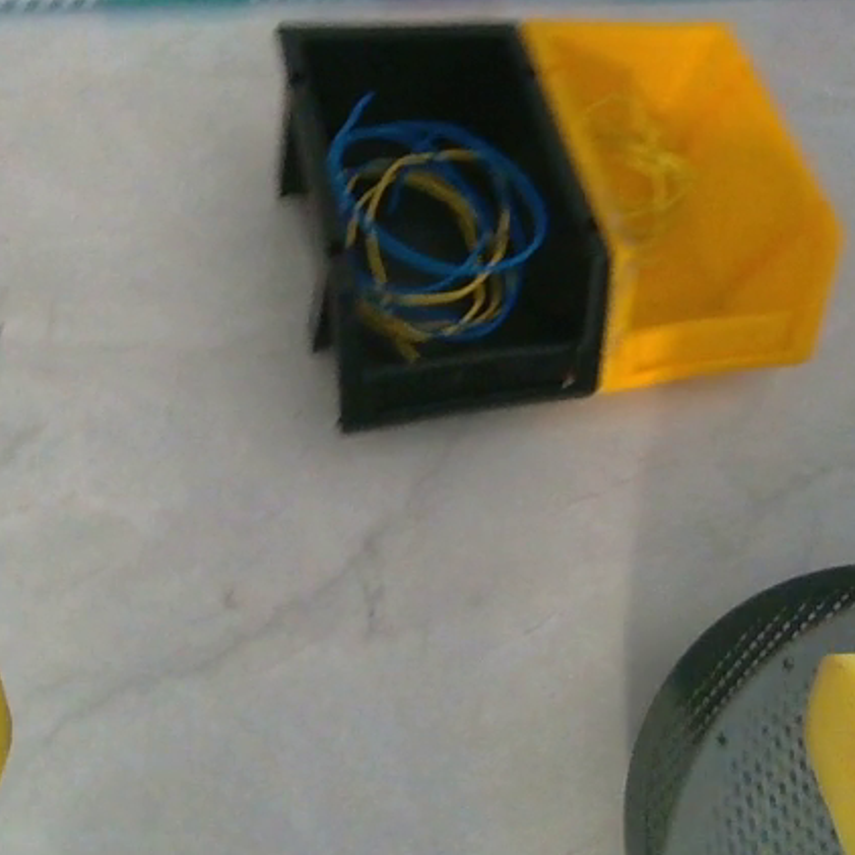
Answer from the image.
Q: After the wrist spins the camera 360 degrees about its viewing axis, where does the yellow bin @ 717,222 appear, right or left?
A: right
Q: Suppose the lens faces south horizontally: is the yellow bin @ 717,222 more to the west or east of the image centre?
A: west
